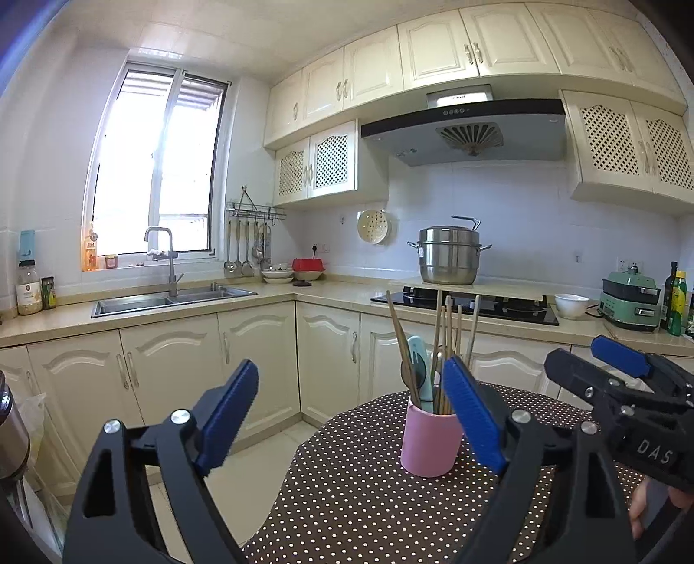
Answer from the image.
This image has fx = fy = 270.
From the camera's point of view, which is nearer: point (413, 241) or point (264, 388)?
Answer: Point (264, 388) is closer.
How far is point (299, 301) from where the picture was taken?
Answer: About 126.5cm from the camera.
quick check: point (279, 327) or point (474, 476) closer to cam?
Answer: It's point (474, 476).
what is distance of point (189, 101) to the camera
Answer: Its depth is about 118.3cm.
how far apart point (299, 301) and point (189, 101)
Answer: Somewhere around 153.2cm.
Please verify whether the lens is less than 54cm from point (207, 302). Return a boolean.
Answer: False
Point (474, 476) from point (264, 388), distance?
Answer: Around 110.1cm, point to point.
